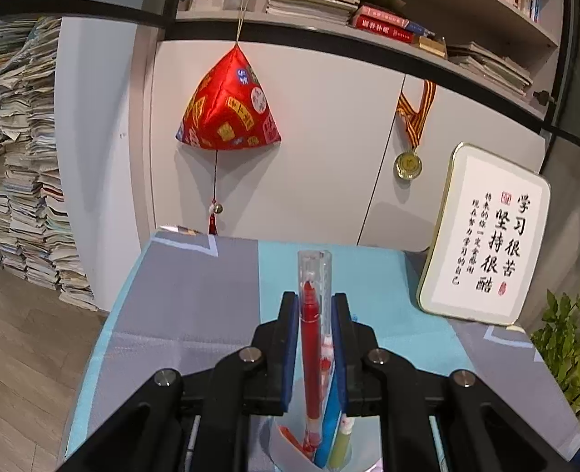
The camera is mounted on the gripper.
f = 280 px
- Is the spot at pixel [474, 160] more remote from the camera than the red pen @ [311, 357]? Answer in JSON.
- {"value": true}
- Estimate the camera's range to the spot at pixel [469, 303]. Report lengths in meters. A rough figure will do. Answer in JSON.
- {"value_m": 0.33}
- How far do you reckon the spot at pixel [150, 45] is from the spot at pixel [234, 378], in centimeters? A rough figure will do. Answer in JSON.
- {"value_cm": 61}
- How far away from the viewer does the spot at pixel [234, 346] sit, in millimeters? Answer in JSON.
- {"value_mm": 269}
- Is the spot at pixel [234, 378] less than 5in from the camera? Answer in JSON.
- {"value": true}
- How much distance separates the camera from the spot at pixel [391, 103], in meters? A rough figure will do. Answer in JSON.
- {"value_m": 0.51}
